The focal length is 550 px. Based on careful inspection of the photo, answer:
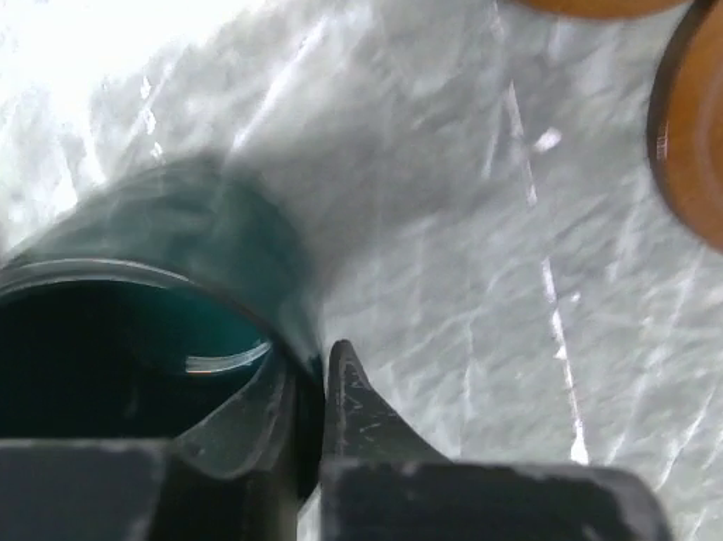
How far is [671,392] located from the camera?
226mm

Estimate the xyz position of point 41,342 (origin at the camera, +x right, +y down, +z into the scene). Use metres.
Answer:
(-0.086, 0.019, 0.144)

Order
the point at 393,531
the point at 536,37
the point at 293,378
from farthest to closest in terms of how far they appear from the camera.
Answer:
the point at 536,37, the point at 293,378, the point at 393,531

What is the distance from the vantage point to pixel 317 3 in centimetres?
15.8

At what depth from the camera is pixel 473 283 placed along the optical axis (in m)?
0.201

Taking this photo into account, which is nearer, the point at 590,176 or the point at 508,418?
the point at 590,176

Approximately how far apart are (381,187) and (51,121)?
0.107 meters

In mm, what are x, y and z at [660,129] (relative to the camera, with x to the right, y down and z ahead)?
(92, -43, 172)

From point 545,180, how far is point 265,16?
10.2 centimetres

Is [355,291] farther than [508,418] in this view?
No

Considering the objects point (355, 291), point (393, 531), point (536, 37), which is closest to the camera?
point (393, 531)

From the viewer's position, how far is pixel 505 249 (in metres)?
0.195

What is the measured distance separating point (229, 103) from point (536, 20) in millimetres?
94

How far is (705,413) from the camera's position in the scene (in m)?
0.233

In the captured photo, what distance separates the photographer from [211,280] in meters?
0.111

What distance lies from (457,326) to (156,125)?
0.126m

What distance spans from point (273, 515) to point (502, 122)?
0.145m

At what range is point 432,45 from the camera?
6.47 inches

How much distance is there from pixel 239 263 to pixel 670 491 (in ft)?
0.774

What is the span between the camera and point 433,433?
23.2 cm

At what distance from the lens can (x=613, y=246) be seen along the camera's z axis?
0.643ft

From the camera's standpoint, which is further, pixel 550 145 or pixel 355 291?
pixel 355 291

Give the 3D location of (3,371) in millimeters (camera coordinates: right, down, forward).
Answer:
(-88, 25, 131)
